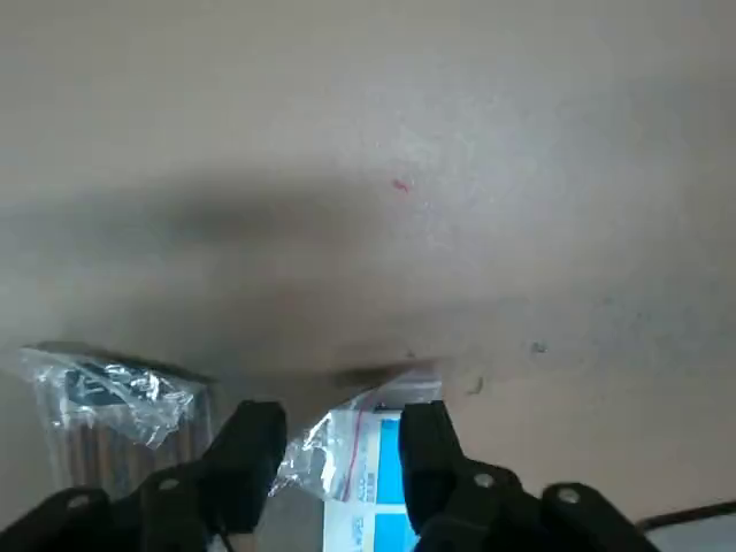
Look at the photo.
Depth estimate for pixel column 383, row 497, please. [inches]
Close to 8.7in.
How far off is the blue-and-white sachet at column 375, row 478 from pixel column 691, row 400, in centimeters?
It comes to 16.5cm.
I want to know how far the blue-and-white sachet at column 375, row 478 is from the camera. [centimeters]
The camera is 21.9cm from the blue-and-white sachet at column 375, row 478.
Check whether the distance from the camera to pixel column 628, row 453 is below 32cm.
yes
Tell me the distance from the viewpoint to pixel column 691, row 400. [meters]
0.224m or so.
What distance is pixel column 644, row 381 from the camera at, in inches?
8.7in.
